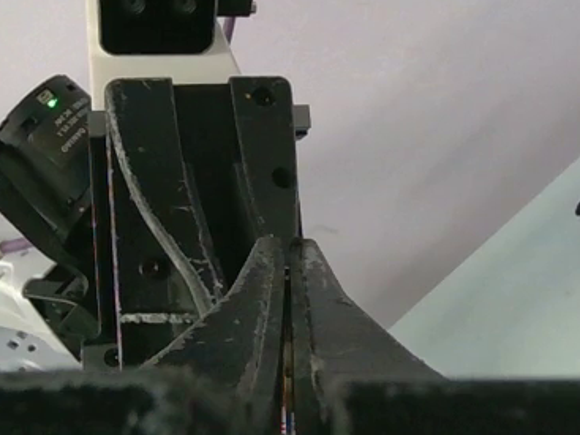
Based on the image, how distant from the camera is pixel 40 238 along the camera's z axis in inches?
12.40

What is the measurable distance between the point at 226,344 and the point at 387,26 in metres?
0.716

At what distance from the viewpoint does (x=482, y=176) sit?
2.668ft

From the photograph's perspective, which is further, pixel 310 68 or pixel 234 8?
pixel 310 68

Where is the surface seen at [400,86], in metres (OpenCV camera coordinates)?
(0.127, -0.152, 0.776)

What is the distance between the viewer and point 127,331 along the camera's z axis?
0.209 metres

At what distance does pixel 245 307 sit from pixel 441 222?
74.5 centimetres

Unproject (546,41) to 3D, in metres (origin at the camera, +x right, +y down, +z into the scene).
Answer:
(0.299, -0.205, 0.780)

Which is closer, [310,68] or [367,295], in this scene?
[310,68]

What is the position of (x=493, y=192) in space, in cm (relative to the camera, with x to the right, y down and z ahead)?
(24.6, -3.1, 81.9)

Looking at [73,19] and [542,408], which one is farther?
[73,19]

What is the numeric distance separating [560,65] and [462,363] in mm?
383

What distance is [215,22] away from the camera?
246 mm

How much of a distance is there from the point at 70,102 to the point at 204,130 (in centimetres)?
10.2

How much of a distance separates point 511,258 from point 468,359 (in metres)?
0.127

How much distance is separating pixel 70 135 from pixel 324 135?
51.2 cm

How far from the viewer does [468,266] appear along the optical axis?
751mm

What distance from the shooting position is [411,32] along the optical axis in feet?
2.497

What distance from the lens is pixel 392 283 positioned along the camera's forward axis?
2.745ft

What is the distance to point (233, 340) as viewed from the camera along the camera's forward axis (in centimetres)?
9.0

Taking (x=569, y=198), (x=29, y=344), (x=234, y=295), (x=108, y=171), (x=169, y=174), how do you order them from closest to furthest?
(x=234, y=295)
(x=169, y=174)
(x=108, y=171)
(x=29, y=344)
(x=569, y=198)

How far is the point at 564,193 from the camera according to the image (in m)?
0.717

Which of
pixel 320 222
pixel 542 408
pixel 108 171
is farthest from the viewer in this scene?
pixel 320 222
